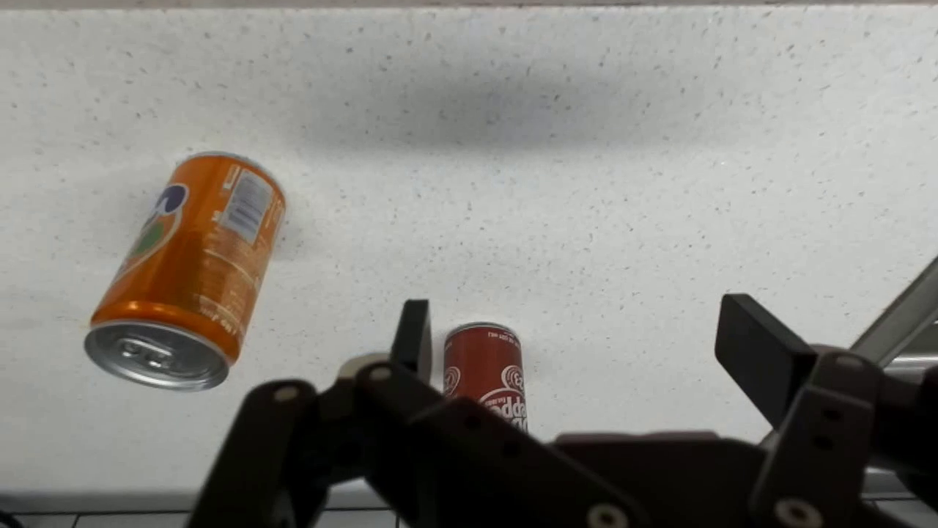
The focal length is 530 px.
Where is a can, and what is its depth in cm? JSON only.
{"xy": [171, 317], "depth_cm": 20.4}
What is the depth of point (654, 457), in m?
0.089
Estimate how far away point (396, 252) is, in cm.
32.6
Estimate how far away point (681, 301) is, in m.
0.368
